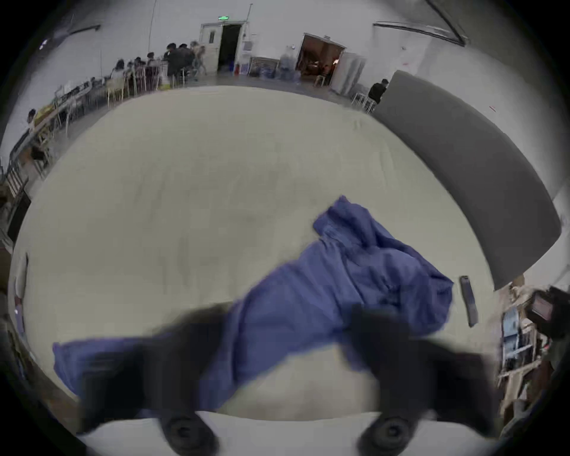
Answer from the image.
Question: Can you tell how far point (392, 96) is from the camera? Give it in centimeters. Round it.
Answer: 85 cm

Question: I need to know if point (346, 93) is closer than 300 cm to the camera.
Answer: no

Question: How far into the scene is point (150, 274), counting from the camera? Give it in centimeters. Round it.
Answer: 18 cm

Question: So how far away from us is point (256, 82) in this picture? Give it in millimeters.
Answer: 3337 mm

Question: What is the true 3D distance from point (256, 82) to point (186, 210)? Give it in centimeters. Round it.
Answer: 496 cm

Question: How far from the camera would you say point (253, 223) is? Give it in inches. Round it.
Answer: 10 in

